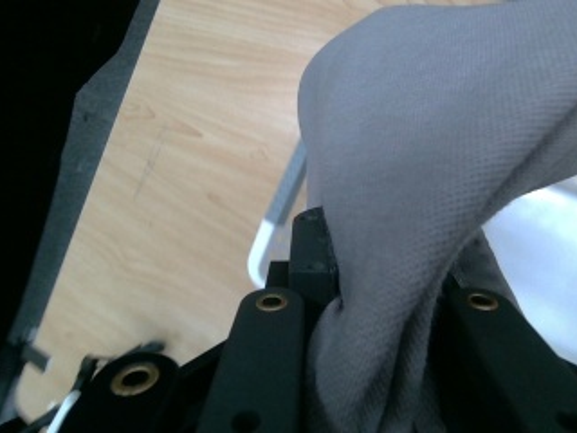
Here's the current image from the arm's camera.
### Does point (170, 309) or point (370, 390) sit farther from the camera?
Point (170, 309)

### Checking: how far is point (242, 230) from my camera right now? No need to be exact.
39 centimeters

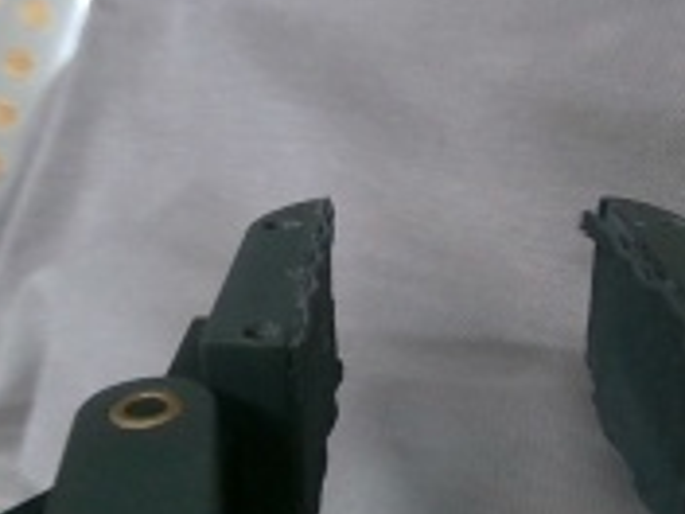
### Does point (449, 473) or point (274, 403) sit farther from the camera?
Point (449, 473)

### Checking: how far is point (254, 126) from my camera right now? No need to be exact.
20 centimeters

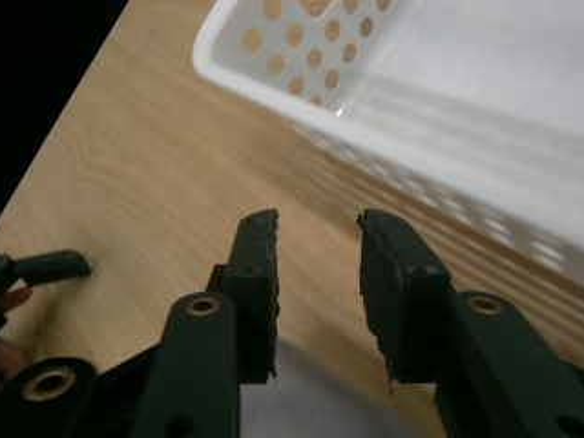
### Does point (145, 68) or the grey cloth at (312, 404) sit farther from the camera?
Point (145, 68)

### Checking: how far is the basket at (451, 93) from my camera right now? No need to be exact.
17 centimeters

